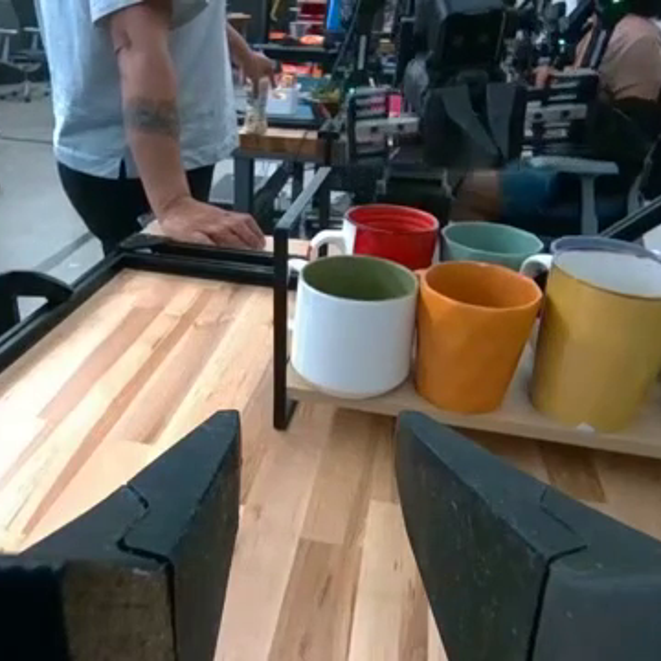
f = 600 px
Input: If the yellow mug at (612, 340) were moved halfway toward the red mug at (395, 235), would it then be left of the red mug at (395, 235) in the camera's view?
Output: no
Input: From the camera's view, which side of the white mug at (355, 325) faces away from the yellow mug at (612, 340), left or right, so a sideways reach there won't hit the yellow mug at (612, 340)?
Output: left
Input: Which side of the white mug at (355, 325), right or left from the camera's view, can a gripper come in from sideways with no risk of bumping the orange mug at (480, 335)?
Output: left
